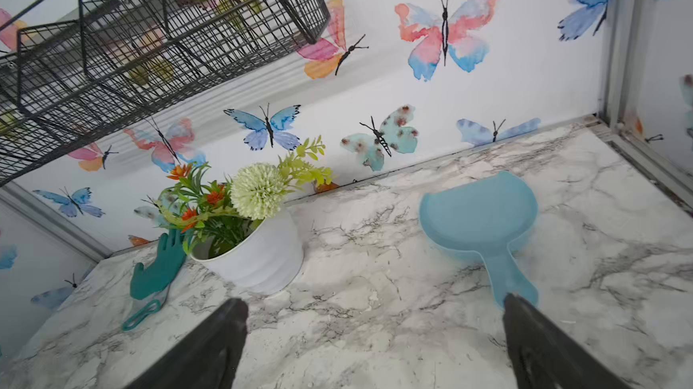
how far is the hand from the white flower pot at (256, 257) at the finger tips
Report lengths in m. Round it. 0.29 m
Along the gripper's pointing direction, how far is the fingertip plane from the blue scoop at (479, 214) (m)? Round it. 0.23 m
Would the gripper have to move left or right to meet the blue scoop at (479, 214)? right
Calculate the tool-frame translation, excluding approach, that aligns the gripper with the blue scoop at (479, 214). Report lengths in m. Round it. right: 0.15 m; down: 0.13 m
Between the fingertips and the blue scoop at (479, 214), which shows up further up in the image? the blue scoop at (479, 214)
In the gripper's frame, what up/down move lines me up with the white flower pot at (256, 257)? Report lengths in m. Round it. down: 0.16 m
